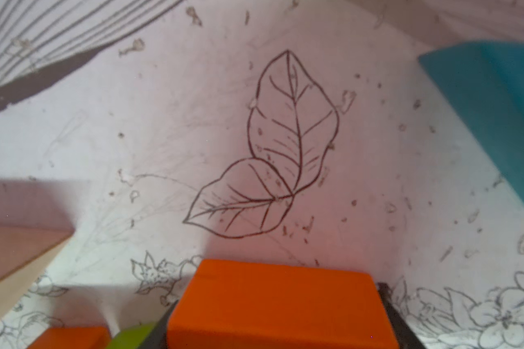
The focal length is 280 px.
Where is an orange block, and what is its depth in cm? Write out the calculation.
Position in the image: (281, 335)
Edge pixels: (167, 333), (394, 333)
Apparent span = 394 - 167 = 227 px
Physical span: about 6.0 cm
Distance from the camera = focal length * physical span / apparent span = 280 * 6.0 / 227 = 7.4 cm
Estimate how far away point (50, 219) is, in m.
0.109
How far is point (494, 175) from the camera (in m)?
0.085
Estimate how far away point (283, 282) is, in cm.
9.0
